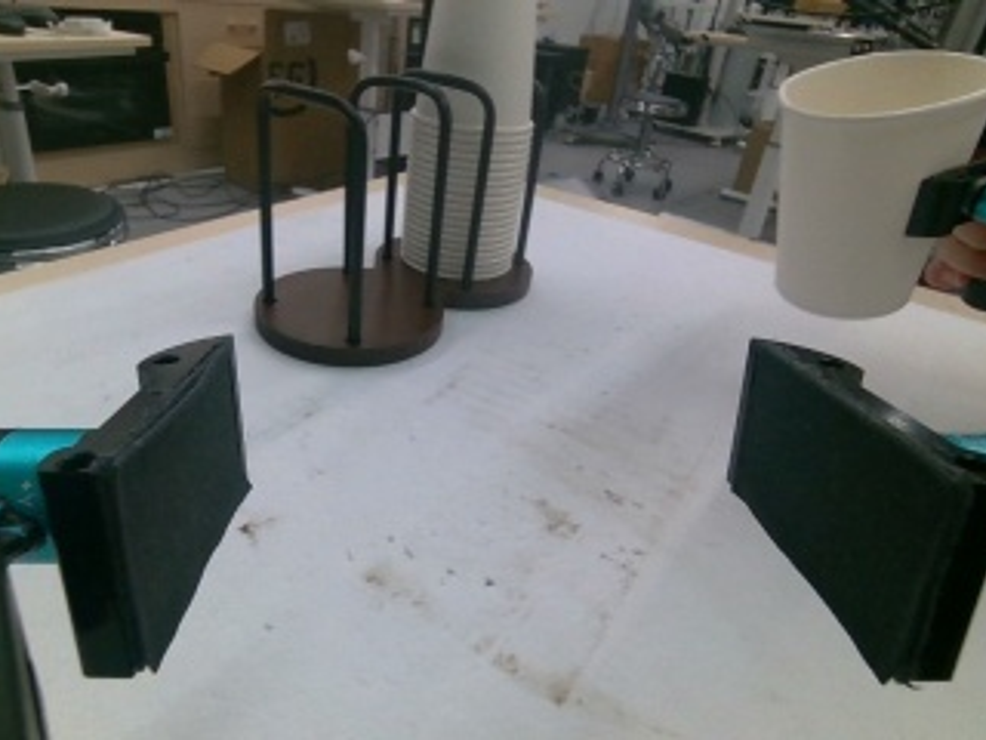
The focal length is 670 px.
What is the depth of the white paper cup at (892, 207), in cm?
27.9
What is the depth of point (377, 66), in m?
2.561
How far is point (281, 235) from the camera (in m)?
0.506
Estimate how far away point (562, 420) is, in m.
0.322
